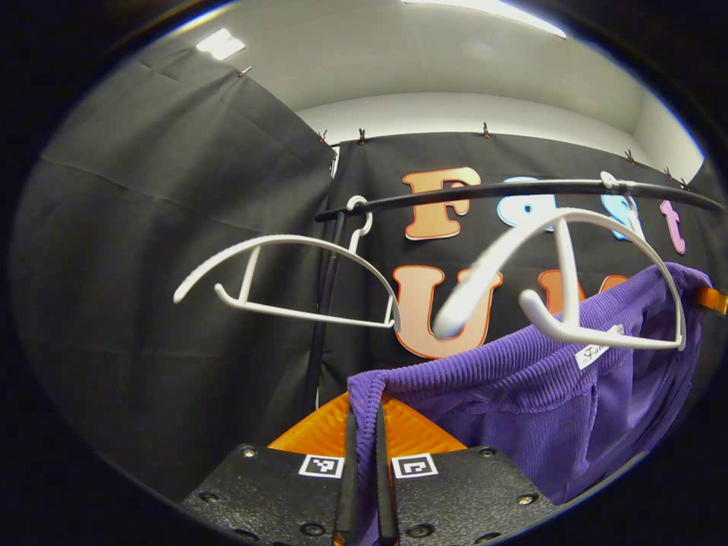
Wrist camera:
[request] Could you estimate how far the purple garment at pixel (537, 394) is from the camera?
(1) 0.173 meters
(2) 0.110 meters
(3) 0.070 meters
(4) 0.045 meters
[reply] (2) 0.110 meters
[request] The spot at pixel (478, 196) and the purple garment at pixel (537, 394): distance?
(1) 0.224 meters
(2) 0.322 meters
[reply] (1) 0.224 meters
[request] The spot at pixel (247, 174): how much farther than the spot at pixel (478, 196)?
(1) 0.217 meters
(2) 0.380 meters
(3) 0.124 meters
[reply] (2) 0.380 meters
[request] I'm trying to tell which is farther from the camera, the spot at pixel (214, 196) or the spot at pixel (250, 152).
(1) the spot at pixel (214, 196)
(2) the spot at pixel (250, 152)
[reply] (2) the spot at pixel (250, 152)
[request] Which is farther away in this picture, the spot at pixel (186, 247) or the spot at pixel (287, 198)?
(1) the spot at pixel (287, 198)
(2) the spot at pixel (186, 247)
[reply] (1) the spot at pixel (287, 198)
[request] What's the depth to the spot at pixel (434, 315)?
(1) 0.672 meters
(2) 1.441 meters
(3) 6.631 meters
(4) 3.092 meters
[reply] (1) 0.672 meters
